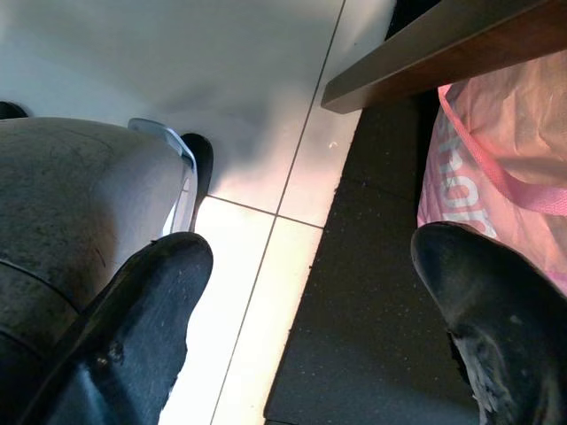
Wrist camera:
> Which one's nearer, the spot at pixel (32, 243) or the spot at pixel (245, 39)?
the spot at pixel (32, 243)
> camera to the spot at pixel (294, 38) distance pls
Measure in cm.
54 centimetres
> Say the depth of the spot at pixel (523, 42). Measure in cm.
17 centimetres
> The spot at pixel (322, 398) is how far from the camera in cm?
62 centimetres
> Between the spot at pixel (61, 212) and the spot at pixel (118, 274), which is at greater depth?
the spot at pixel (61, 212)
